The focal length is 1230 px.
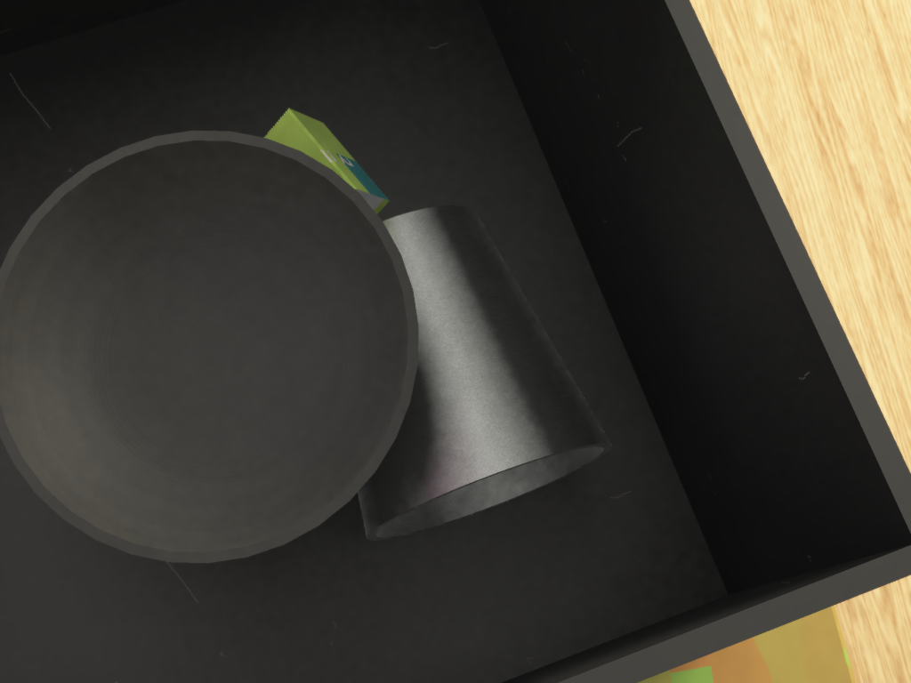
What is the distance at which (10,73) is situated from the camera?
0.48m

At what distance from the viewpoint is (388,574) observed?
434 mm

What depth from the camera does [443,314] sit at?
379mm

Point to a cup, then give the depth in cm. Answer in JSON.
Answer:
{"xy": [473, 387], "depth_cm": 37.0}

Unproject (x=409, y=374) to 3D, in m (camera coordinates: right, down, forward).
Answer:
(-0.013, 0.009, 0.346)

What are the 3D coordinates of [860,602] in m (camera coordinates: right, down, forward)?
(0.394, 0.254, 1.201)

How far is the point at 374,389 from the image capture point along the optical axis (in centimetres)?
36.2

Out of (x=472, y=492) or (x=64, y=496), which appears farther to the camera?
(x=472, y=492)

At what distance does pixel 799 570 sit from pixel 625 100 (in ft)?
0.48

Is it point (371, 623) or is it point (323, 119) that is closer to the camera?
point (371, 623)

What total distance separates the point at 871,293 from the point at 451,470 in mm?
1026

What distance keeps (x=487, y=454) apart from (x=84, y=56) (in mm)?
244

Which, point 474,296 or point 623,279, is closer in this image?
point 474,296

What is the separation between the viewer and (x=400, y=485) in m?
0.37

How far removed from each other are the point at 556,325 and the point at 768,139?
0.94 metres

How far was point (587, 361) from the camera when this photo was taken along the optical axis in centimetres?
45.7

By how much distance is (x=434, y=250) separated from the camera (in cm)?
38.9

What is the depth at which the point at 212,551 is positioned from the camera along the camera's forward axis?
340 millimetres
